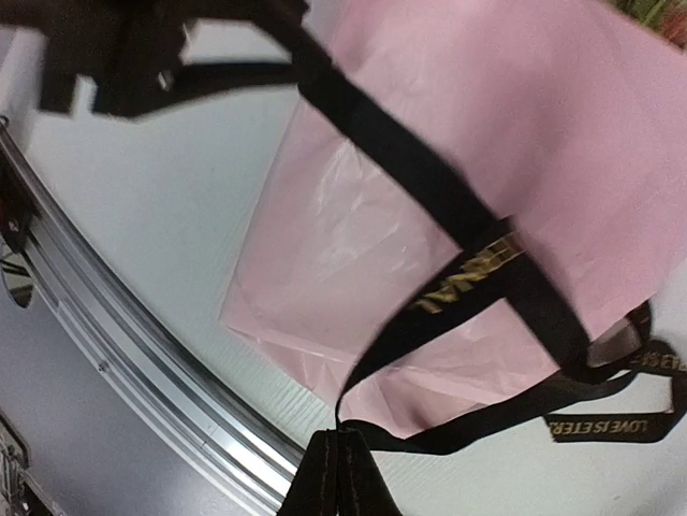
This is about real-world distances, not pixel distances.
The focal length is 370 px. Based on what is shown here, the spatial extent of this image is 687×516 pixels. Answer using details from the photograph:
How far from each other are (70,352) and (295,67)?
374mm

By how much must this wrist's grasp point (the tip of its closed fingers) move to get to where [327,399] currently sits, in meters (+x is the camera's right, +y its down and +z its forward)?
(-0.008, 0.053, 0.166)

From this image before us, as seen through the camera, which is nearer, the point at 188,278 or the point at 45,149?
the point at 188,278

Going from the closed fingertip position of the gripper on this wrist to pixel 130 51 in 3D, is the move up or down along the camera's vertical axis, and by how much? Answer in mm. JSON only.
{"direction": "up", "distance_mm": 111}

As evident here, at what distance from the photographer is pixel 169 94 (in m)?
0.11

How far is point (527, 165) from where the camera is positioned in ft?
0.55

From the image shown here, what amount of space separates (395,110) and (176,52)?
0.12 m

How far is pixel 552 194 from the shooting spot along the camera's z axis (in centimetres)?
16.6

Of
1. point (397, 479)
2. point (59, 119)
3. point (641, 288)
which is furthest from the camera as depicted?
point (59, 119)

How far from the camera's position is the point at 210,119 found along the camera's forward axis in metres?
0.25

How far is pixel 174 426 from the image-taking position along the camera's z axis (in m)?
0.29

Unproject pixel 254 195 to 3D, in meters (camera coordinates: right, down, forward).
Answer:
(-0.057, -0.045, 0.253)

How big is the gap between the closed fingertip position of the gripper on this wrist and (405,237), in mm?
124

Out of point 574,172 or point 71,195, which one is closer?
point 574,172

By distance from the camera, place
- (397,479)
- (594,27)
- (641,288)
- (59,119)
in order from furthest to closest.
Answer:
(59,119), (641,288), (594,27), (397,479)

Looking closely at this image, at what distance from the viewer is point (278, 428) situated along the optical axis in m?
0.28

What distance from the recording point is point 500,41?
15.4cm

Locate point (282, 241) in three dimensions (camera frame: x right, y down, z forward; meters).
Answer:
(-0.032, -0.010, 0.220)

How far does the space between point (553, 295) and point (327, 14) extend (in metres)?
0.23

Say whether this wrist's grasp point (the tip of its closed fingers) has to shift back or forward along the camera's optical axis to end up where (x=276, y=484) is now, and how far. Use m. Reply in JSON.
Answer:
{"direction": "back", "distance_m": 0.027}

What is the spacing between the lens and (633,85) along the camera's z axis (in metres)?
0.14

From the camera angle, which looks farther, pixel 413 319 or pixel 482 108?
pixel 413 319

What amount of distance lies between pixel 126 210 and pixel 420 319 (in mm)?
257

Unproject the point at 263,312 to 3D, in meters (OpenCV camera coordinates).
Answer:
(-0.046, 0.034, 0.233)

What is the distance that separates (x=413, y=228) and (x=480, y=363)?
0.274 ft

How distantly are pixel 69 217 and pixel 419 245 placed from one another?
33.9 cm

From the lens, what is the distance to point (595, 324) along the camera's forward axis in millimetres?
166
